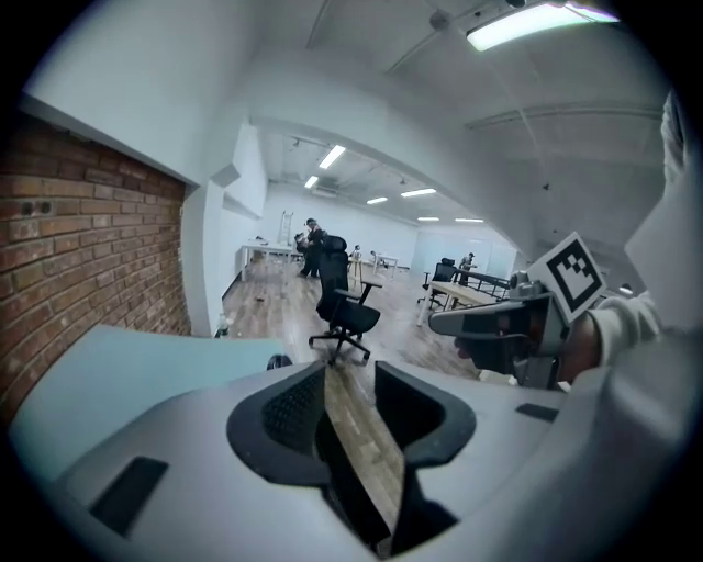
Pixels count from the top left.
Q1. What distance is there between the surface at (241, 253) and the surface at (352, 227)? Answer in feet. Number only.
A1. 14

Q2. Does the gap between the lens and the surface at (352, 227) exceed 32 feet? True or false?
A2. false

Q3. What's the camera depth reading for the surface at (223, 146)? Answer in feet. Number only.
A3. 3

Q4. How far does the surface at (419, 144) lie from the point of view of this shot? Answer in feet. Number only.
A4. 5

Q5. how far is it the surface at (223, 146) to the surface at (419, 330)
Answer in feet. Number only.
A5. 11

